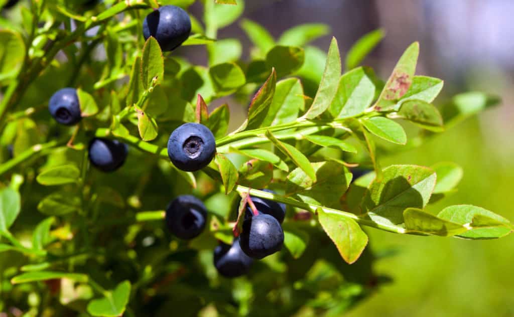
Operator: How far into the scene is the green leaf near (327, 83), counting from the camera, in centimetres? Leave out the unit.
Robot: 13.4
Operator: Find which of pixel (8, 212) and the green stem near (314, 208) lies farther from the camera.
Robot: pixel (8, 212)
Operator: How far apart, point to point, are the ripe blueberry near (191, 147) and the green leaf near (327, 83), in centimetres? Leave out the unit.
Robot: 2.7
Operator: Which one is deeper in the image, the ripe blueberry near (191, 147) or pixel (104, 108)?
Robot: pixel (104, 108)
